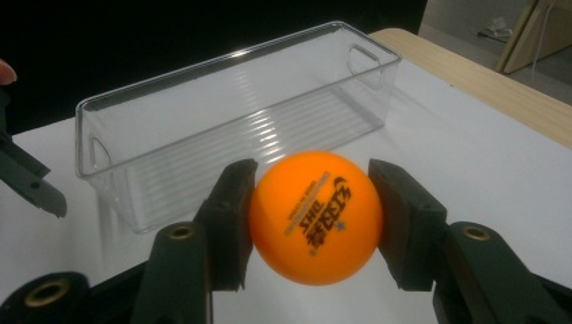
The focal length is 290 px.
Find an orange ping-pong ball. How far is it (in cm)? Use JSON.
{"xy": [315, 212], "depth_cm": 7.4}
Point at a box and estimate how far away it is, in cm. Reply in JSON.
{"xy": [297, 100], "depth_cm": 21.8}
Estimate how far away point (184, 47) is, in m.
1.12
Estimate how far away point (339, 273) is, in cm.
7.5
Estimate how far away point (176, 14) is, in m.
1.02
